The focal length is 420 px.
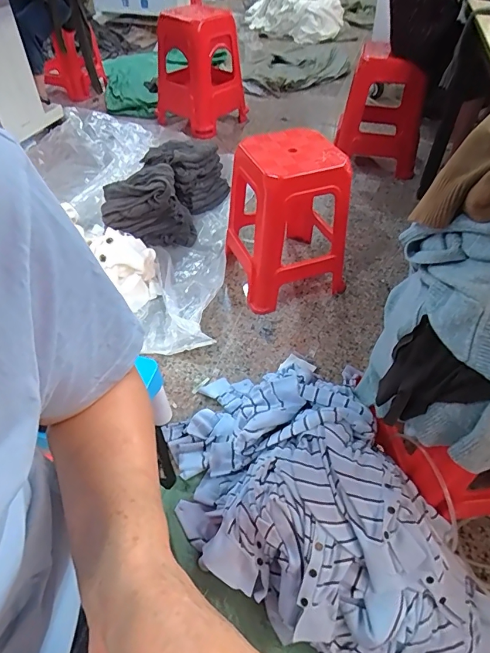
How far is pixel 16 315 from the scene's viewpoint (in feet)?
0.639

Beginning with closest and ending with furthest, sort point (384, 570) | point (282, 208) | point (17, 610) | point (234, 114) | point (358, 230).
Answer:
point (17, 610), point (384, 570), point (282, 208), point (358, 230), point (234, 114)

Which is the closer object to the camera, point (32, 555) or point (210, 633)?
point (210, 633)

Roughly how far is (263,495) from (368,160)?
1667 mm

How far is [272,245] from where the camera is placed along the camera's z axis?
4.059ft

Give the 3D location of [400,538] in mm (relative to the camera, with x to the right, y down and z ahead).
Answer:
(287, 394, 772)

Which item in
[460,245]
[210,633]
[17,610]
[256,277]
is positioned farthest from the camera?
[256,277]

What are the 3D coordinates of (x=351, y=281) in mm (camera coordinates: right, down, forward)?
(387, -162, 1507)

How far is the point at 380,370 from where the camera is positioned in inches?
36.52

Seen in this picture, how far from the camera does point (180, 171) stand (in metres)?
1.623

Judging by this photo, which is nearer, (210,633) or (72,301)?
(210,633)

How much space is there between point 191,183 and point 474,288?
131.4 centimetres

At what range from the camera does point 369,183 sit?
6.392 feet

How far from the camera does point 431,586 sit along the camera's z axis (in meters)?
0.766

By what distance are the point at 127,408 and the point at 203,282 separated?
111.2 centimetres

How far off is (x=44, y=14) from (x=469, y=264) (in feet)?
7.491

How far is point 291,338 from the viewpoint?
1322 mm

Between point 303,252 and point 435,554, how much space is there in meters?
1.094

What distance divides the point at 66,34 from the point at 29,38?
0.257 meters

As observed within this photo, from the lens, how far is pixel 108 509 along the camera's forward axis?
0.255m

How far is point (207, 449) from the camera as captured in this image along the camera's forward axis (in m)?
1.046

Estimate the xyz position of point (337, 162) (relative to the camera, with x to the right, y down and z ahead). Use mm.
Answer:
(249, -442, 1124)

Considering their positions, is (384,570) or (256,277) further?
(256,277)
